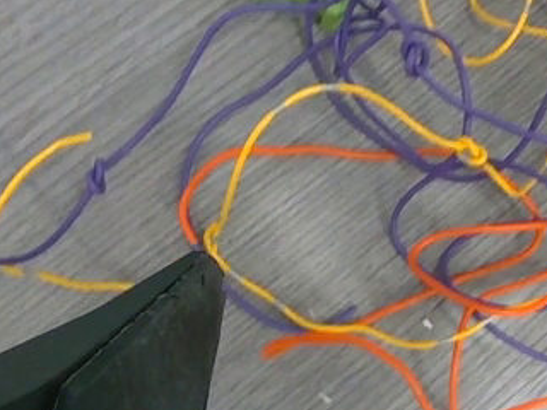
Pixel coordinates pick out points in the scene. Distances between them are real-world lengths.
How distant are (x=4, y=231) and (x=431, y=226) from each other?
0.367ft

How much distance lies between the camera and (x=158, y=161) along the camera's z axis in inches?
8.04

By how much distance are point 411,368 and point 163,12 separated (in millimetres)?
118

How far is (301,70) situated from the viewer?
206mm

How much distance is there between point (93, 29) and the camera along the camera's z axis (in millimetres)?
204

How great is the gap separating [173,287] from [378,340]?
0.09 metres

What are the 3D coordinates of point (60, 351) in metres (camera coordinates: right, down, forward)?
(-0.026, 0.019, 0.100)

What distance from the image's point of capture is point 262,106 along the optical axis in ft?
0.67

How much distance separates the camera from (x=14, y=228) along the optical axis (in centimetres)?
20.3

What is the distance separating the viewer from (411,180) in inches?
8.11

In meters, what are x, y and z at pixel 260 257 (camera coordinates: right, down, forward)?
(-0.002, 0.014, 0.205)

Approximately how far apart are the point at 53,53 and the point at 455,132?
0.360 ft

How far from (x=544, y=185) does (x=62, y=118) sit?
0.13 meters

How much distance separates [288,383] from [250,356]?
0.042ft

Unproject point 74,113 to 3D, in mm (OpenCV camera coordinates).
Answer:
(-50, -24, 204)

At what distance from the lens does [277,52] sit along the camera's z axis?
0.675 feet

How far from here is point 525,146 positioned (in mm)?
199

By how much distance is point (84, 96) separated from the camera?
0.20 m
